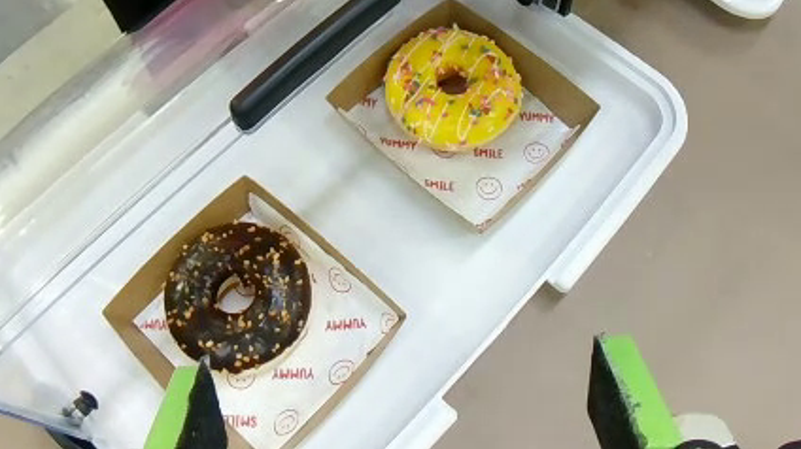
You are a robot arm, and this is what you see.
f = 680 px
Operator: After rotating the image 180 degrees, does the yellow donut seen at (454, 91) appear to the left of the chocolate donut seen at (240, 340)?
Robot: yes
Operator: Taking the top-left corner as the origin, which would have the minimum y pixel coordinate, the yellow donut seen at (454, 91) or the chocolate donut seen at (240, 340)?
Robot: the yellow donut
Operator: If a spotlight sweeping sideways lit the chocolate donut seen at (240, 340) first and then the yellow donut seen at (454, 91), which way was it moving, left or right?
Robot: right
